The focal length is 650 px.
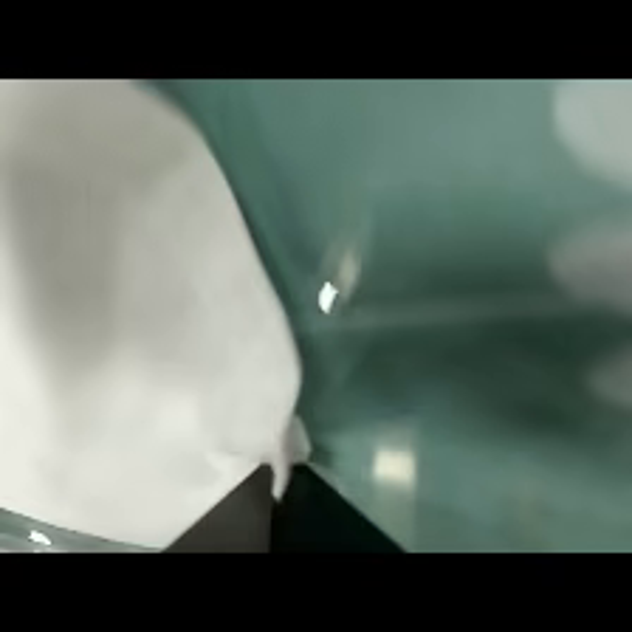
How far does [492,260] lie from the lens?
12.4cm

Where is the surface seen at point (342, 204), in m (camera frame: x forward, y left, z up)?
(0.130, -0.014, 0.029)

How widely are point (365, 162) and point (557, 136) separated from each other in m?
0.03

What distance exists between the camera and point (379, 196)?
0.12 metres

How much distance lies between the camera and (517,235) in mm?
117

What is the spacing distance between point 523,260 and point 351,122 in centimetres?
4.1

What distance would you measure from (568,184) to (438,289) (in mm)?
35

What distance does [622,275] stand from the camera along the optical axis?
113mm

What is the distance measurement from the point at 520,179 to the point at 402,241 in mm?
27

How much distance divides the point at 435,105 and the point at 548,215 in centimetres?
2.7

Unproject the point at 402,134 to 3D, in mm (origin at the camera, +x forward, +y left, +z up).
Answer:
(113, -22, 38)

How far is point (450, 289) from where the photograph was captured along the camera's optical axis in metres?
0.13

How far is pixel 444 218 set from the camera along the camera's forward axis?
0.399 feet

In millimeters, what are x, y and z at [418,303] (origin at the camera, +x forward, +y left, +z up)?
(139, -31, 10)

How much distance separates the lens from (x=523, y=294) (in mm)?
126

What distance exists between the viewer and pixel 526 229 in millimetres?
116

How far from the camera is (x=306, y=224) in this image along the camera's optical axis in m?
0.14
